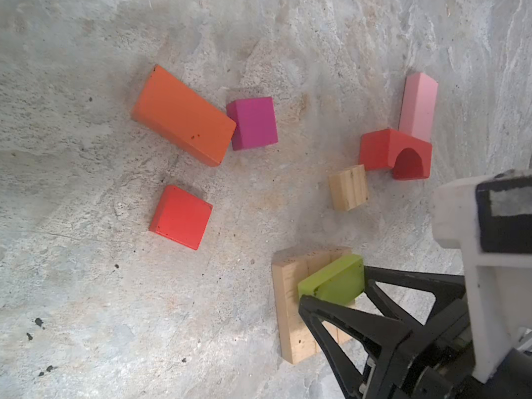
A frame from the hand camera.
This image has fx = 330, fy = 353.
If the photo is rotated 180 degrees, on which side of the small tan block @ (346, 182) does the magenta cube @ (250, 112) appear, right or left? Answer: Right.
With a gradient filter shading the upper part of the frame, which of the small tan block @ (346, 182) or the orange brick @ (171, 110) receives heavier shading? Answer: The orange brick.
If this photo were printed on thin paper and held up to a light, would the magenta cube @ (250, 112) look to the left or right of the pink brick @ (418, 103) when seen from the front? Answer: Left.
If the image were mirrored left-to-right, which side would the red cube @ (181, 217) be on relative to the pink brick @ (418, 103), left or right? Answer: Right.
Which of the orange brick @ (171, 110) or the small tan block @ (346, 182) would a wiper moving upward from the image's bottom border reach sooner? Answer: The small tan block.
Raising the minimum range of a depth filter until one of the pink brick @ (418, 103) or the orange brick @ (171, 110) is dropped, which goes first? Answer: The orange brick.
